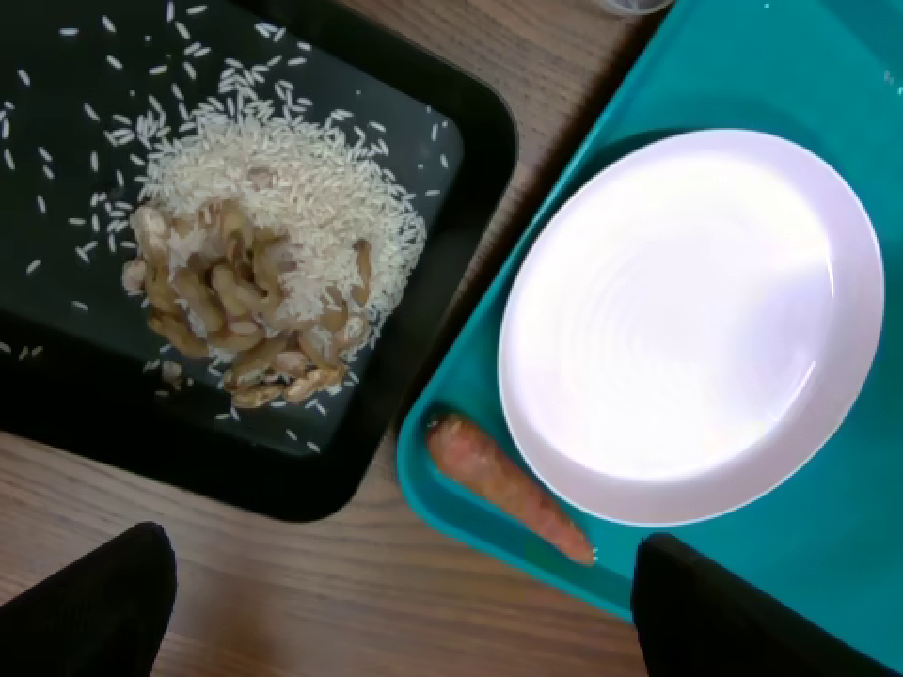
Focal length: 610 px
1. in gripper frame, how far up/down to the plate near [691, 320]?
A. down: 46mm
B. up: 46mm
A
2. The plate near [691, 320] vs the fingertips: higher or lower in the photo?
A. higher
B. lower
A
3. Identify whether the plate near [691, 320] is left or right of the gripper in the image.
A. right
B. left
A
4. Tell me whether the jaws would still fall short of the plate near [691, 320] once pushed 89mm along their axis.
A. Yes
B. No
A
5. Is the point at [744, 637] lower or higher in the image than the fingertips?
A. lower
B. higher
A
